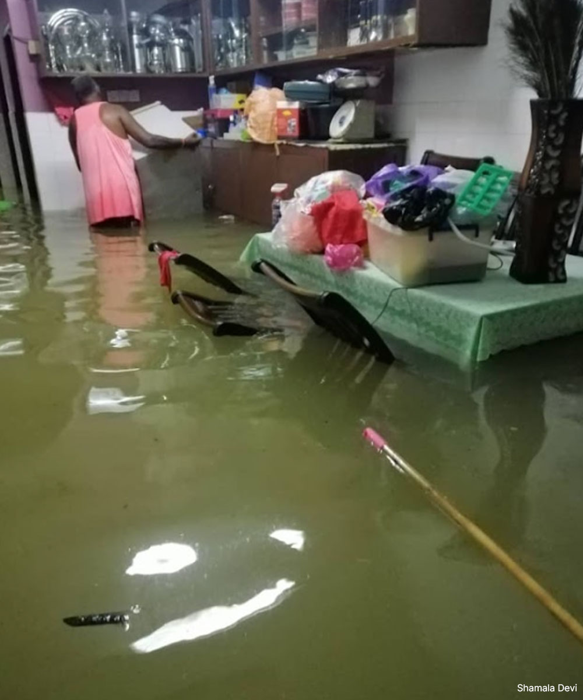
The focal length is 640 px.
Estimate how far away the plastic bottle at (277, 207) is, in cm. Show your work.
Endpoints: (283, 183), (272, 227)
True size ≈ 25.5 cm
Size in the image = √((283 - 272)² + (227 - 183)²) = 45 px
Distance = focal length × true size / size in the image = 640 × 25.5 / 45 = 362.7 cm
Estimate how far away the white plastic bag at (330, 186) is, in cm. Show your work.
Endpoints: (293, 192), (364, 180)
True size ≈ 30.3 cm
Size in the image = √((364 - 293)² + (192 - 180)²) = 72 px
Distance = focal length × true size / size in the image = 640 × 30.3 / 72 = 269.3 cm
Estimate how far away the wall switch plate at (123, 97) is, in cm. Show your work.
Endpoints: (107, 97), (140, 96)
True size ≈ 29.7 cm
Size in the image = √((140 - 107)² + (97 - 96)²) = 33 px
Distance = focal length × true size / size in the image = 640 × 29.7 / 33 = 576.0 cm
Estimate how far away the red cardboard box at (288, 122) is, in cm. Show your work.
Endpoints: (289, 101), (288, 139)
True size ≈ 24.3 cm
Size in the image = √((289 - 288)² + (139 - 101)²) = 38 px
Distance = focal length × true size / size in the image = 640 × 24.3 / 38 = 409.3 cm
